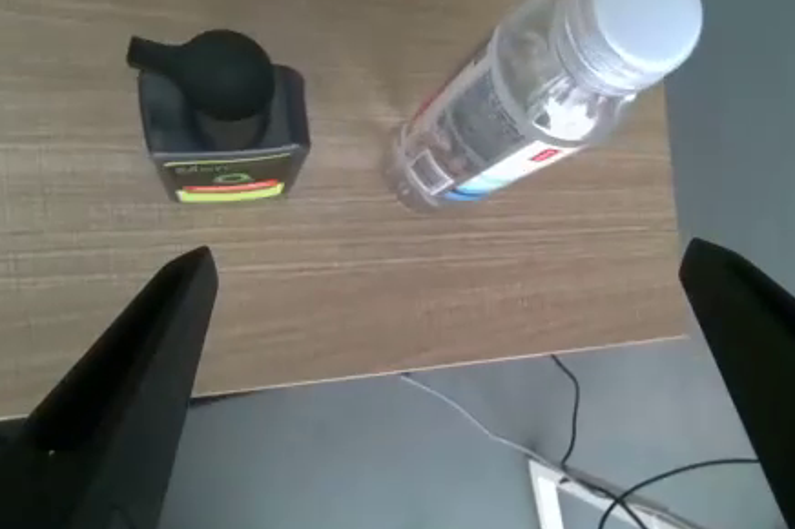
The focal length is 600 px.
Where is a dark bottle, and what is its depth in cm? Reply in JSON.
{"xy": [225, 115], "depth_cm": 19.4}
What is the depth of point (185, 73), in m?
0.19
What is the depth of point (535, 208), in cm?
37.9
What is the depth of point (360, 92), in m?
0.35
